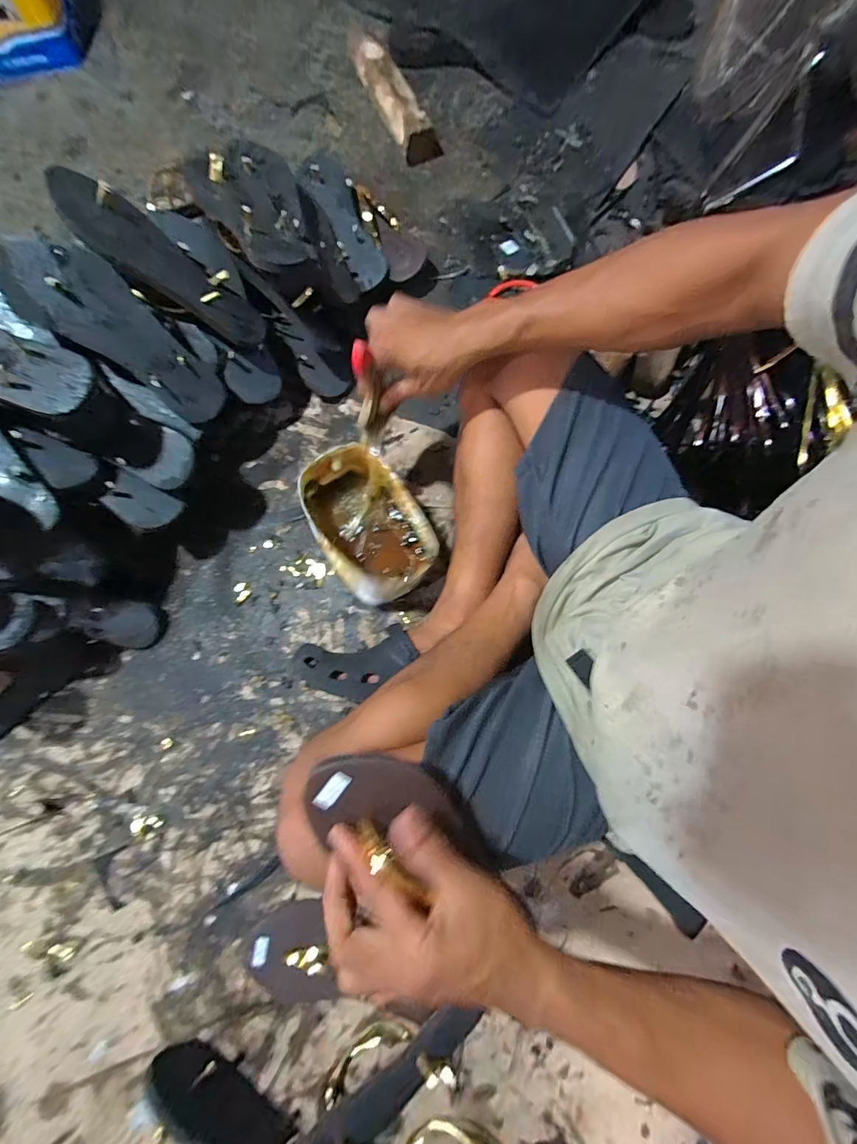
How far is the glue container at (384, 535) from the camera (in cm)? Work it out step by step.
Edges: (319, 455), (412, 591)
Real size ~ 22.6 cm
Apparent size = sqrt((412 - 319)**2 + (591 - 455)**2) = 165 px
Focal length ~ 430 px
Distance from the camera = focal length * real size / apparent size = 430 * 22.6 / 165 = 58.9 cm
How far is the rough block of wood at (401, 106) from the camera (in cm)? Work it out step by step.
Edges: (353, 30), (430, 162)
Real size ~ 27.0 cm
Apparent size = sqrt((430 - 353)**2 + (162 - 30)**2) = 153 px
Distance from the camera = focal length * real size / apparent size = 430 * 27.0 / 153 = 75.9 cm
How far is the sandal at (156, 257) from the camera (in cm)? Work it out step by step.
Edges: (45, 171), (259, 346)
Real size ~ 33.0 cm
Apparent size = sqrt((259 - 45)**2 + (346 - 171)**2) = 276 px
Distance from the camera = focal length * real size / apparent size = 430 * 33.0 / 276 = 51.4 cm
